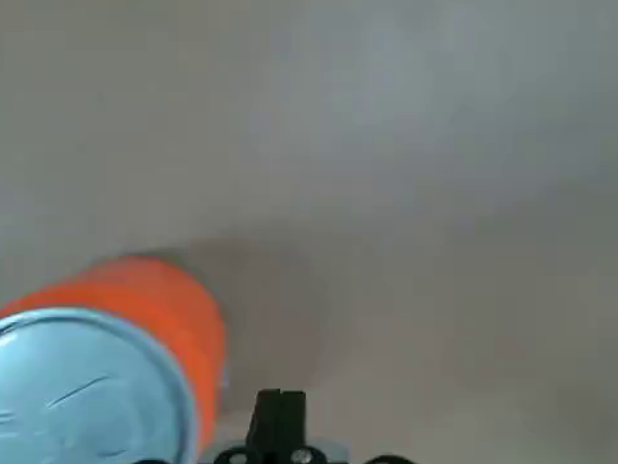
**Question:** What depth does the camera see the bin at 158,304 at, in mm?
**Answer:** Roughly 368 mm from the viewpoint.

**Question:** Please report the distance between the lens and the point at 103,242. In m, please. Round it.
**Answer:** About 0.49 m from the camera.

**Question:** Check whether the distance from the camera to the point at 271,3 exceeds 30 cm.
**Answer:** yes

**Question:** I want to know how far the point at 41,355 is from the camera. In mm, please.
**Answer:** Roughly 311 mm.

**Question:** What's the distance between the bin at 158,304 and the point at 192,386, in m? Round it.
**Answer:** Estimated: 0.07 m.

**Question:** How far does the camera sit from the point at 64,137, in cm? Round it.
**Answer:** Approximately 48 cm.

